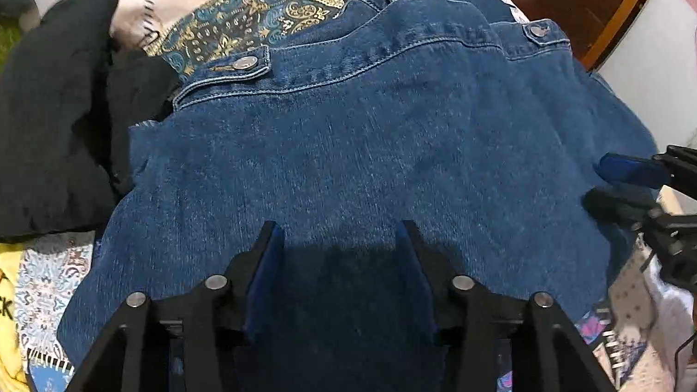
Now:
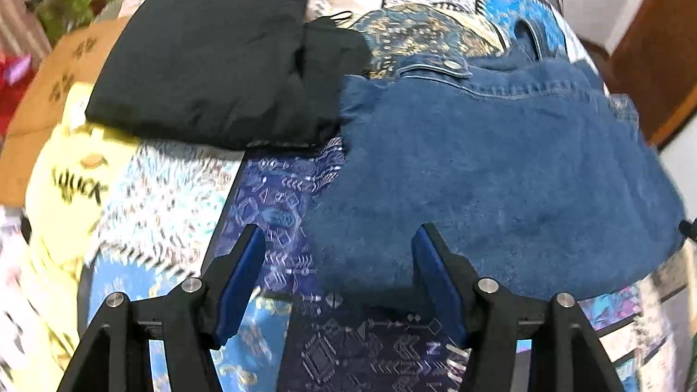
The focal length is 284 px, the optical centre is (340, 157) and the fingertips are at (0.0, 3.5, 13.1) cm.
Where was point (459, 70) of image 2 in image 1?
[253, 68]
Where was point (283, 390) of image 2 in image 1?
out of view
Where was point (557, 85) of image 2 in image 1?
[418, 33]
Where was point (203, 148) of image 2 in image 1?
[66, 236]
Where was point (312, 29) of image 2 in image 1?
[113, 74]
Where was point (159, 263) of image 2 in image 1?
[61, 362]
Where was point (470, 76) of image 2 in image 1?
[271, 69]
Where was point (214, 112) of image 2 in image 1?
[38, 212]
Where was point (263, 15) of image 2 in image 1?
[57, 83]
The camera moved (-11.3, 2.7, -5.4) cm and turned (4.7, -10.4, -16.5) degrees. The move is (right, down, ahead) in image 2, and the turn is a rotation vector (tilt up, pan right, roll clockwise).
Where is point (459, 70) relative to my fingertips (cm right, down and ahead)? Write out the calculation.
Same point in image 1: (253, 68)
Lens distortion: too large to triangulate
Depth ≈ 22.9 cm
Right of the camera ≈ 10.6 cm
Down from the camera ≈ -7.8 cm
Offset = (right, down, depth) - fingertips = (10.6, -7.8, 22.9) - (0.0, 3.5, 13.1) = (10.6, -11.3, 9.8) cm
Would the fingertips close on that exact spot? no
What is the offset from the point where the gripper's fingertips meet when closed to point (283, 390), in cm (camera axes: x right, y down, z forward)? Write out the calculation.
Same point in image 1: out of view, so can't triangulate
Depth ≈ 14.2 cm
Right of the camera ≈ -3.9 cm
Down from the camera ≈ 15.8 cm
Offset = (right, down, depth) - fingertips = (-3.9, 15.8, 14.2) - (0.0, 3.5, 13.1) = (-3.9, 12.3, 1.1) cm
Would the fingertips close on that exact spot? no
